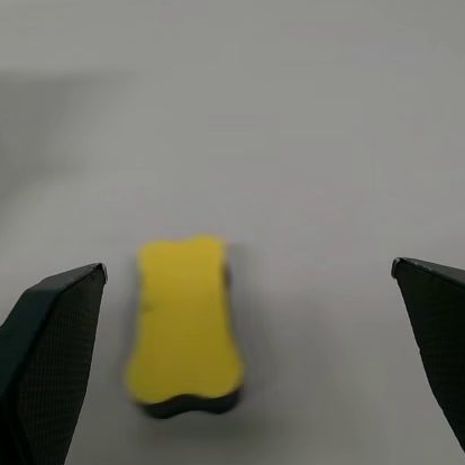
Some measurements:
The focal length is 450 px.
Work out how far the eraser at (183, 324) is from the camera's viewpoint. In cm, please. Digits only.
14.4
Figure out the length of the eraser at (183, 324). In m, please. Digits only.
0.059
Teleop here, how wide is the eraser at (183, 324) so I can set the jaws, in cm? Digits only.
3.1
